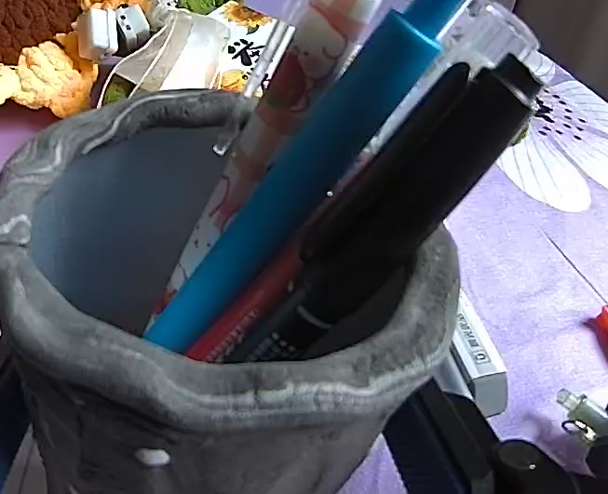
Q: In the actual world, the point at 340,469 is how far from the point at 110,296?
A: Looks like 6.1 cm.
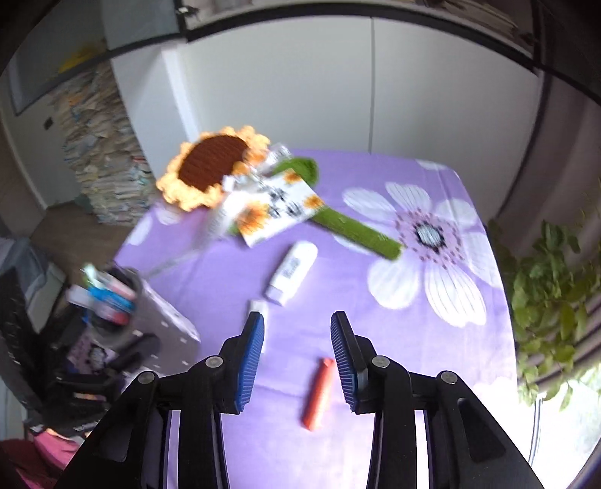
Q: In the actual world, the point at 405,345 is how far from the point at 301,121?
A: Looks like 61.5 cm.
